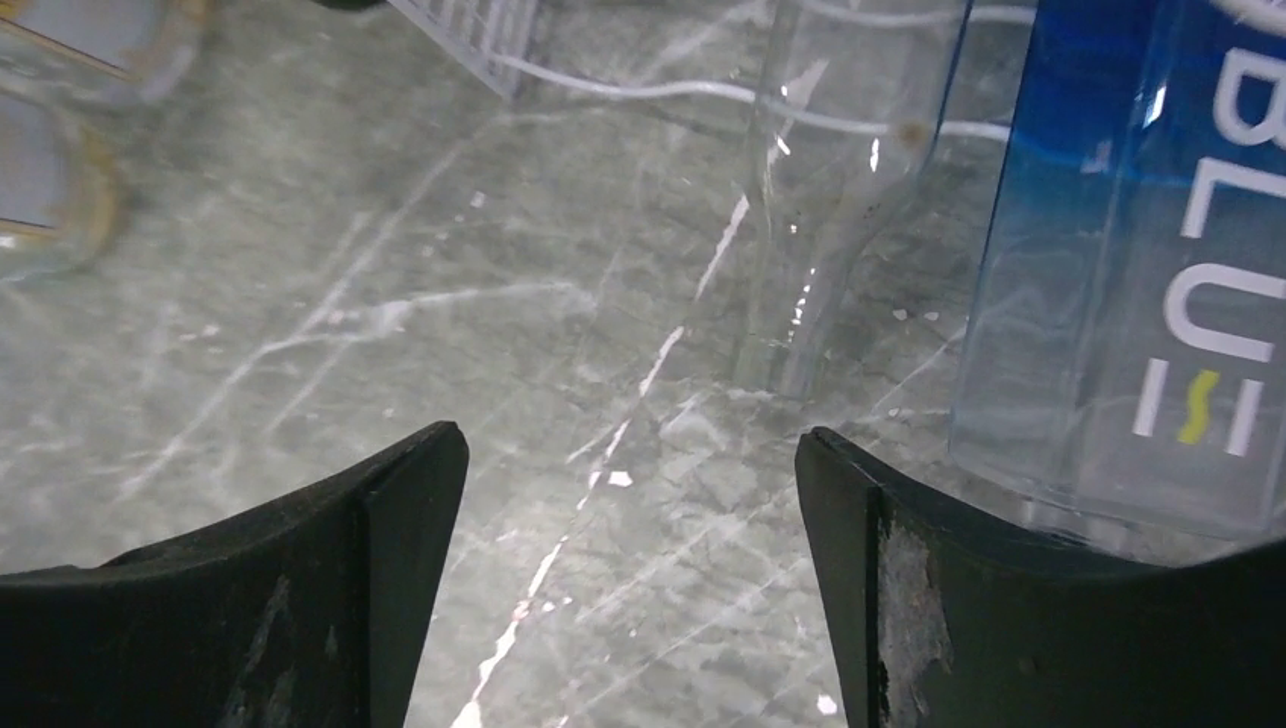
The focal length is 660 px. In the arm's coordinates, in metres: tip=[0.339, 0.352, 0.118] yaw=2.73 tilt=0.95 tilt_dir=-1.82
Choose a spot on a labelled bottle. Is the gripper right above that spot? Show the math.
Labelled bottle: at (59, 196)
Spot straight below the gripper: (701, 426)
Error right in the image ≈ -0.283 m
Error up in the image ≈ 0.099 m
Image right, in the arm's axes = (cos(yaw), sin(yaw)) = (cos(2.73), sin(2.73)) = (-0.916, 0.400)
Image up, in the arm's axes = (-sin(yaw), cos(yaw)) = (-0.400, -0.916)
Move = error right * image right + error up * image up = -0.283 * (-0.916, 0.400) + 0.099 * (-0.400, -0.916) = (0.220, -0.204) m
New position = tip + move = (0.339, 0.352) + (0.220, -0.204) = (0.559, 0.148) m
Distance to move = sqrt(0.220^2 + (-0.204)^2) = 0.300 m
Lined up (within 0.02 m)? 0.300 >= 0.02, so no
